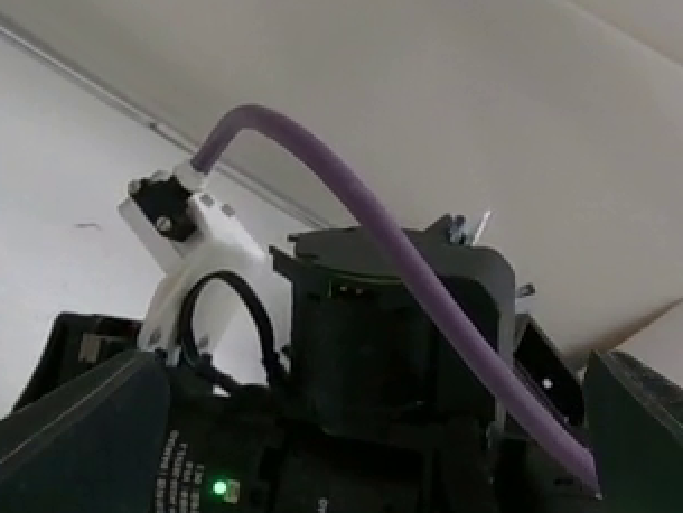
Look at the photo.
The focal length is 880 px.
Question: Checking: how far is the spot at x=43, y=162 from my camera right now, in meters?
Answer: 0.566 meters.

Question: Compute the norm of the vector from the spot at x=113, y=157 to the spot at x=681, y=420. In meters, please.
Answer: 0.565 meters.

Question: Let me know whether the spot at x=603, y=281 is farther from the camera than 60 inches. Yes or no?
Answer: No.

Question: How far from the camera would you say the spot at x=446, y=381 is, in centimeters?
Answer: 26.1 centimeters.

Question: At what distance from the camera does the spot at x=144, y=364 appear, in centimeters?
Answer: 14.1 centimeters.

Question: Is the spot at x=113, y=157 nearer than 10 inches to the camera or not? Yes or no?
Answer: No.

